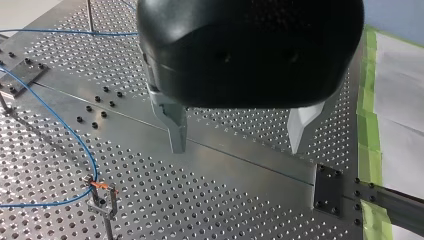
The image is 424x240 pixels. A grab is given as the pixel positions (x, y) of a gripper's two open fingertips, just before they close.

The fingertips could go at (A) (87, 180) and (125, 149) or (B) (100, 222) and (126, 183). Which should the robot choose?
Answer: B

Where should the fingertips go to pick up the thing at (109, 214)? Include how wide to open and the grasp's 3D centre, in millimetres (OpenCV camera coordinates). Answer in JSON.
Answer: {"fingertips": [[74, 220], [124, 183]], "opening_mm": 63, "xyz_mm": [-127, 83, 341]}

